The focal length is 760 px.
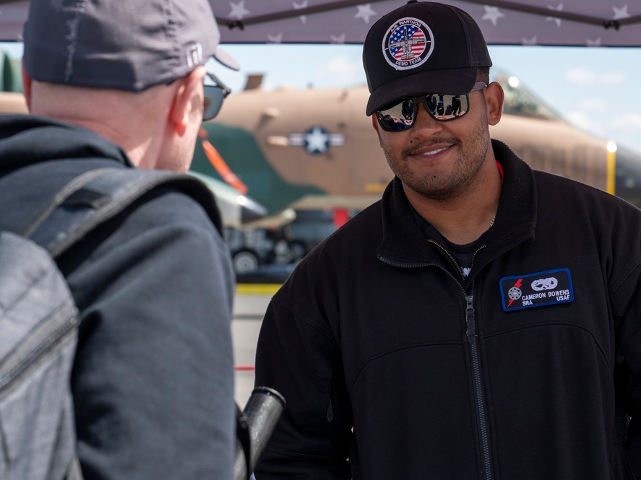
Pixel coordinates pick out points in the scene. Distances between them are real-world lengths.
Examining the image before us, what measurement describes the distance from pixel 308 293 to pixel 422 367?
43 centimetres

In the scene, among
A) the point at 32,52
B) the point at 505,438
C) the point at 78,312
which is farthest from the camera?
the point at 505,438

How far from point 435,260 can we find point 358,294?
249 mm

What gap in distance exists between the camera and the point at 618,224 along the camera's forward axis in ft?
7.28

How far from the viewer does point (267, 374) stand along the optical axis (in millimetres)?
2346

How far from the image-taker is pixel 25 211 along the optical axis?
1.04 m

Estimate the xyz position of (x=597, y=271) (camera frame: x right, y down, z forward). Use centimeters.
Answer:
(79, 9, 216)

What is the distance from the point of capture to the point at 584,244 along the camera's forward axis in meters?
2.20

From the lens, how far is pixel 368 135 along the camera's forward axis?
16.0m

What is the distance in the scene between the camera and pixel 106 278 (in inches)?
40.4

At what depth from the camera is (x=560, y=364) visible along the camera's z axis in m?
2.06

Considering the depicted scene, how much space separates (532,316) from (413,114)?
2.38ft

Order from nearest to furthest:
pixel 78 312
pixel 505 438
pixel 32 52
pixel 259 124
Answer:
1. pixel 78 312
2. pixel 32 52
3. pixel 505 438
4. pixel 259 124

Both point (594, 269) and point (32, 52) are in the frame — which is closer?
point (32, 52)

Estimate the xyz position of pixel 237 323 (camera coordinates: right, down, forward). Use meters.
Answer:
(-1.39, 1.40, 12.71)

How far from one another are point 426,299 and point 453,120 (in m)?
0.58

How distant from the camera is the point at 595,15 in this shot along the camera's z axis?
341 cm

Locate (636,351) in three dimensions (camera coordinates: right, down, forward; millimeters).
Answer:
(895, 317, 2140)

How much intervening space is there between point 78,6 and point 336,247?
53.3 inches

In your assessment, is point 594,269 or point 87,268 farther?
point 594,269

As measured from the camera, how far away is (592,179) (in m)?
15.7

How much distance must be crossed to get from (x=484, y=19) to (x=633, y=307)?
1.79m

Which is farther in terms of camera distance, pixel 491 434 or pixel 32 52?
pixel 491 434
